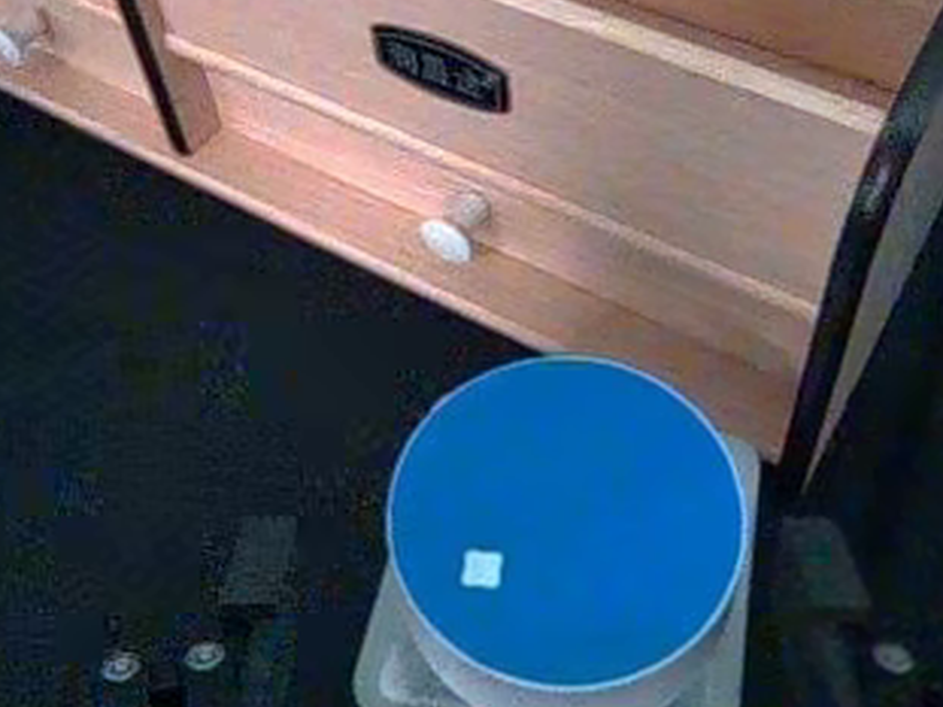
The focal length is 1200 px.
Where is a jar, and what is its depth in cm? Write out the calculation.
Position in the image: (571, 526)
Opposite edges: (392, 547), (750, 547)
Span in the image = 750 - 392 = 358 px
True span ~ 5.2 cm
Distance = focal length * true span / span in the image = 1200 * 5.2 / 358 = 17.4 cm
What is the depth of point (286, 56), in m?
0.252
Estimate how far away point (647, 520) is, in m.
0.176
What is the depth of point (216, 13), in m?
0.255
